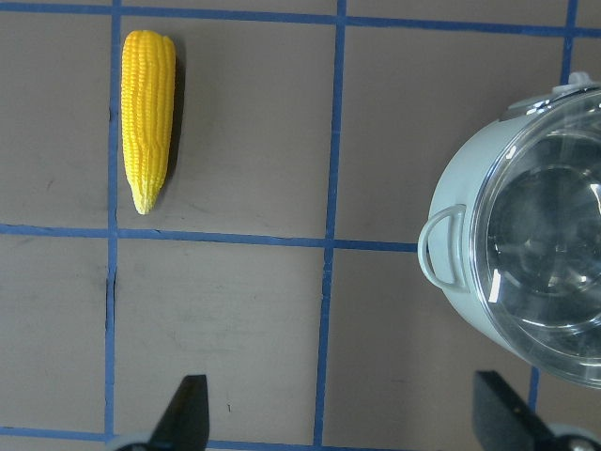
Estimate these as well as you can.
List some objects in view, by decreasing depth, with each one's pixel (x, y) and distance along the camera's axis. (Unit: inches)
1. white pot with glass lid: [511, 236]; 17.1 in
2. yellow corn cob: [148, 57]; 16.8 in

